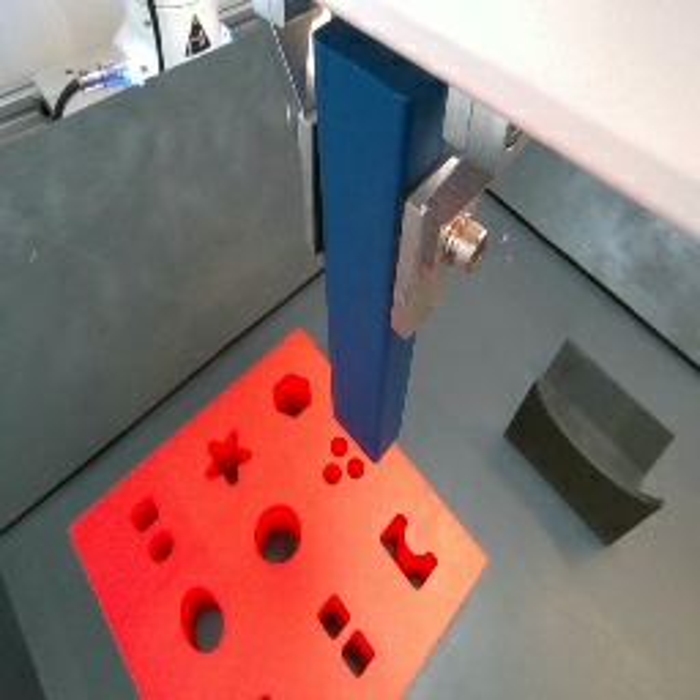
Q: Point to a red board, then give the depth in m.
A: (274, 534), 0.364 m
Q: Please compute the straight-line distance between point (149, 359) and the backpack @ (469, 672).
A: This photo doesn't show any backpack.
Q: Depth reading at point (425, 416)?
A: 0.440 m.
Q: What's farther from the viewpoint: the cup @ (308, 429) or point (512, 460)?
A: I can't tell, because I don't see any cup.
